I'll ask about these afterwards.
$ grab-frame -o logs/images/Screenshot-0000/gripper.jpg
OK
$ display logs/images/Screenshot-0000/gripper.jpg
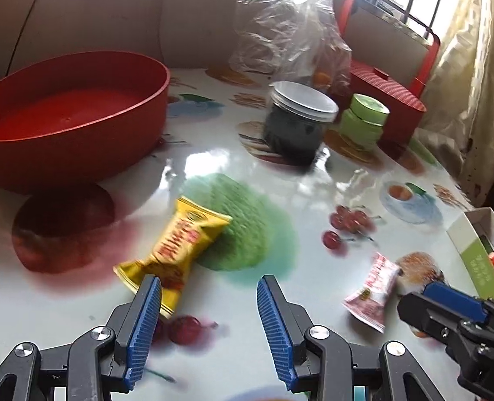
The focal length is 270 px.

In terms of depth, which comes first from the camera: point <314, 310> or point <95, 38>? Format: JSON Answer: {"answer": "point <314, 310>"}
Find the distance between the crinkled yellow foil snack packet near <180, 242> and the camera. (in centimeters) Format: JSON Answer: {"answer_cm": 15}
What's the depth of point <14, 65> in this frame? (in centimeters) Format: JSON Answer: {"answer_cm": 27}
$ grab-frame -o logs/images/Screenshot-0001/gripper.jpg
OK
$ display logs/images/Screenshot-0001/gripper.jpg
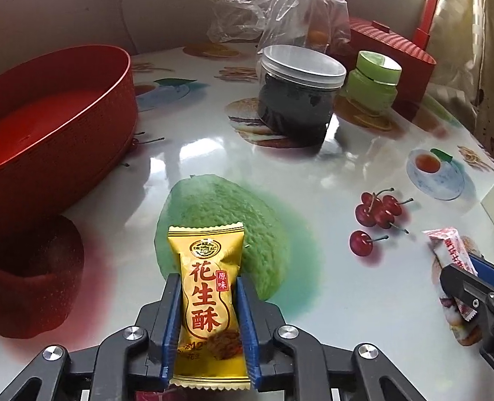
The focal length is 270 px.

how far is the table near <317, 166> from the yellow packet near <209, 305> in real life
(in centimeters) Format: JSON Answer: {"answer_cm": 14}
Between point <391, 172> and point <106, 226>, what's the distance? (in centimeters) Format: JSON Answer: {"answer_cm": 23}
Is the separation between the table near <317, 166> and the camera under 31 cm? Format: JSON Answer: {"answer": true}
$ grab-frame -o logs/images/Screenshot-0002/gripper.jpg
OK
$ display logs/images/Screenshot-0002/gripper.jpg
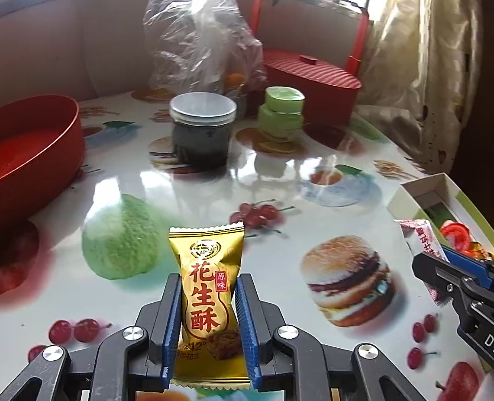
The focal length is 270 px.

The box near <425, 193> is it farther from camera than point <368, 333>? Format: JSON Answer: {"answer": true}
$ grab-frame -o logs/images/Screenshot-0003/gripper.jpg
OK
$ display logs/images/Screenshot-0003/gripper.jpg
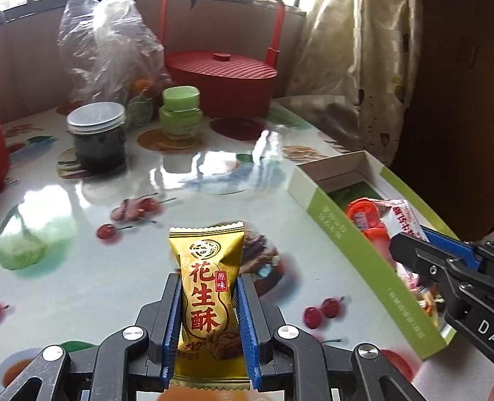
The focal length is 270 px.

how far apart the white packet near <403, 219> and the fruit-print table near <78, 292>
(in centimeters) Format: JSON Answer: {"answer_cm": 24}
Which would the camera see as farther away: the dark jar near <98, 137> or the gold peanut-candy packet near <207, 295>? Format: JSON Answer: {"answer": "dark jar"}
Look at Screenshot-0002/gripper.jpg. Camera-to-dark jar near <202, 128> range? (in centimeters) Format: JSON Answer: {"answer_cm": 26}
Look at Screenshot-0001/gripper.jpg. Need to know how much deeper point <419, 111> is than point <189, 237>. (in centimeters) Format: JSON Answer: {"answer_cm": 19}
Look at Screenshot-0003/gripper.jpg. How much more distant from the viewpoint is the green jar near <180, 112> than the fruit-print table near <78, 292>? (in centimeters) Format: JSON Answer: {"answer_cm": 16}
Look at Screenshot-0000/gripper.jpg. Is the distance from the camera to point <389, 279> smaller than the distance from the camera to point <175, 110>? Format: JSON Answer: {"answer": true}
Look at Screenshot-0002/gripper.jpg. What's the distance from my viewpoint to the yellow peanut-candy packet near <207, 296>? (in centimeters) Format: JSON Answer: {"answer_cm": 11}
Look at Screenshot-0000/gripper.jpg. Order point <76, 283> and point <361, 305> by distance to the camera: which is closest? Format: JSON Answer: {"answer": "point <76, 283>"}
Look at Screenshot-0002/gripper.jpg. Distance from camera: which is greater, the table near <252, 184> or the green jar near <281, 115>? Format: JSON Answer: {"answer": "green jar"}
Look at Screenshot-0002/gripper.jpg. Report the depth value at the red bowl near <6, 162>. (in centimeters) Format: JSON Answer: {"answer_cm": 24}
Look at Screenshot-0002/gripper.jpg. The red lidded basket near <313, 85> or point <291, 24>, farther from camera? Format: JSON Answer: {"answer": "point <291, 24>"}
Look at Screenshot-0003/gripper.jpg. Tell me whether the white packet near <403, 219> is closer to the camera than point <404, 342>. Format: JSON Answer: {"answer": true}
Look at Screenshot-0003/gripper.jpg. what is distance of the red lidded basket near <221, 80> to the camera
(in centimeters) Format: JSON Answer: {"answer_cm": 39}
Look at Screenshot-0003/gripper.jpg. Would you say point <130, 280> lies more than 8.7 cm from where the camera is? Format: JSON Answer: {"answer": true}
